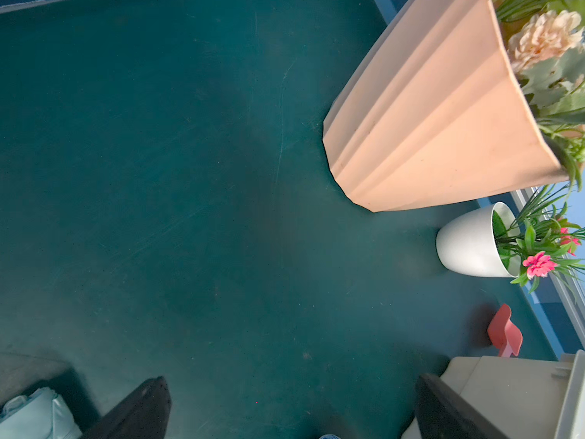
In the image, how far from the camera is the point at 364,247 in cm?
31.3

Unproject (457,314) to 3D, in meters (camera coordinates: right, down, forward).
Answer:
(0.250, 0.135, 0.389)

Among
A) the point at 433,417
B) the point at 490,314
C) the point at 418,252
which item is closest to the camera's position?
the point at 433,417

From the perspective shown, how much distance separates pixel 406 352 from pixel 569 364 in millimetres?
157

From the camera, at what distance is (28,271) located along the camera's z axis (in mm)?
158

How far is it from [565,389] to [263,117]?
0.385 meters

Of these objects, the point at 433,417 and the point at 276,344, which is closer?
the point at 433,417

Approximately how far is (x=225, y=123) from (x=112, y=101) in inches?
3.45

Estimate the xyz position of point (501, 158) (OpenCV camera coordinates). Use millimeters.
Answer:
(145, -39, 182)

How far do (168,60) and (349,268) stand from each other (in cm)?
25.8

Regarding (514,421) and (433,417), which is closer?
(433,417)

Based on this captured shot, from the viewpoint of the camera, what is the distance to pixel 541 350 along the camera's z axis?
1.710 feet

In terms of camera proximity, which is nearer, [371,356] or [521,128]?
[521,128]

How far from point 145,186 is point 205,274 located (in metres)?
0.079

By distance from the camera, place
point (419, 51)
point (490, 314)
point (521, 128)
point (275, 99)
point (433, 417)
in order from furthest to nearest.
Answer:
point (490, 314), point (275, 99), point (419, 51), point (521, 128), point (433, 417)

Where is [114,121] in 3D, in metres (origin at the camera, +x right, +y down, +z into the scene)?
(-0.135, -0.069, 0.199)

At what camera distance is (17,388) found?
0.479 ft

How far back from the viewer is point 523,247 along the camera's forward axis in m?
0.301

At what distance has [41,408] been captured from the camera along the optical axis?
0.134 m

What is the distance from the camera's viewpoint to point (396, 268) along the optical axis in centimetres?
33.6

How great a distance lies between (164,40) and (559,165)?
1.028 ft

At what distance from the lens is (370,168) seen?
0.258m

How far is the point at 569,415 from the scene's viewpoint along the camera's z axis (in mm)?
218
